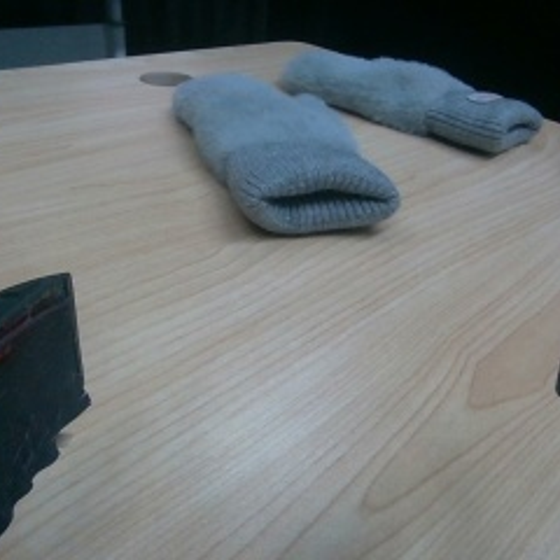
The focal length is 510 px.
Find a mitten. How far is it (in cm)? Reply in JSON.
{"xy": [404, 94], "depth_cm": 40.1}
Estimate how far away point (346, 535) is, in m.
0.14
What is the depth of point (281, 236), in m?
0.26
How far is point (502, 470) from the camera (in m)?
0.16
